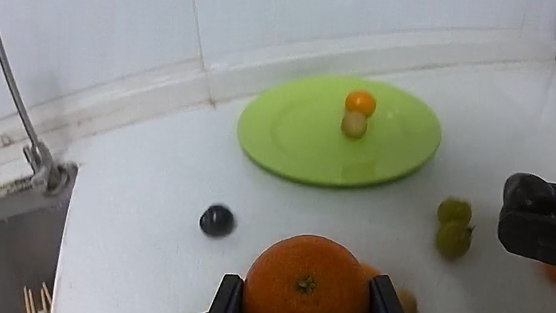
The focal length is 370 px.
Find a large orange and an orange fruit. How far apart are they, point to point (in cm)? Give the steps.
Large orange: at (304, 291), depth ≈ 9.6 cm
Orange fruit: at (358, 100), depth ≈ 41.0 cm
Difference in the image plane ≈ 14.1 cm
Depth difference = 41.0 - 9.6 = 31.4 cm
Straight-line distance = √(difference in the image plane² + depth difference²) = √(14.1² + 31.4²) = 34.4 cm
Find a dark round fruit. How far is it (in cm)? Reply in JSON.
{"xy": [217, 223], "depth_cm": 28.6}
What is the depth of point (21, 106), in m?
0.31
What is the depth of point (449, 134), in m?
0.41
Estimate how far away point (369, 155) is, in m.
0.37
